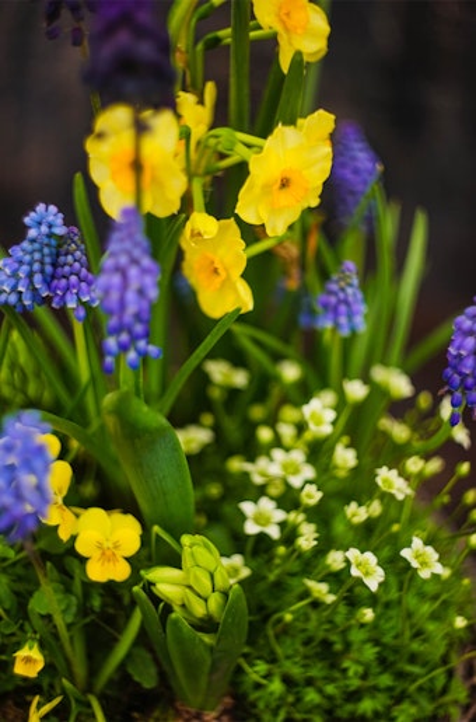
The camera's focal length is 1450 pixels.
The 3D distance between the yellow pansy petal at (107, 568) and the green leaf at (151, 461) comes to 4 centimeters.
Seen from the camera, the green leaf at (151, 461) lies at a depth of 47 centimeters.
